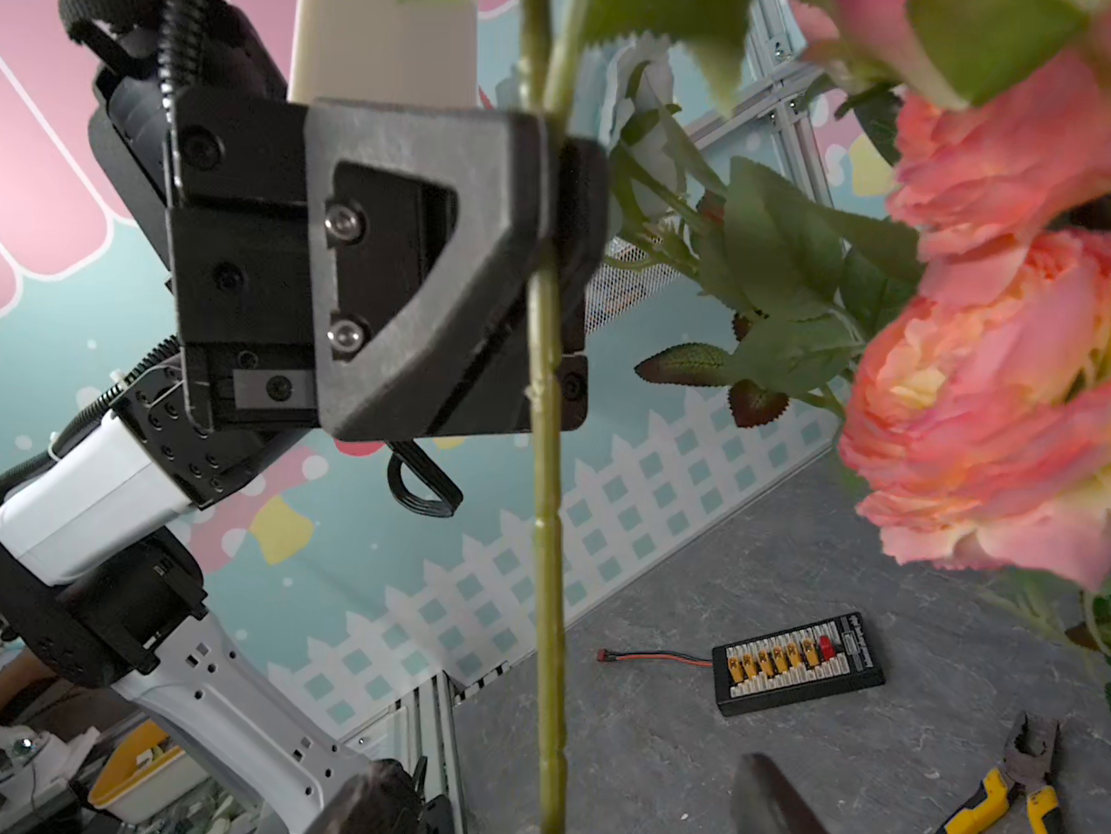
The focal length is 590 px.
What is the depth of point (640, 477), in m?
0.840
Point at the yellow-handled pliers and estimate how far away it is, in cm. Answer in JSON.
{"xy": [1025, 768], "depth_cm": 39.0}
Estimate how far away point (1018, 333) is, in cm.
10.7
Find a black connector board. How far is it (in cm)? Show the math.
Position in the image: (815, 659)
Endpoints: (715, 681), (871, 647)
Apparent span = sqrt((871 - 715)^2 + (681 - 647)^2) = 160 px
Physical span: about 14.1 cm
Distance = focal length * physical span / apparent span = 590 * 14.1 / 160 = 52.0 cm
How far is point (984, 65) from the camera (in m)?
0.075
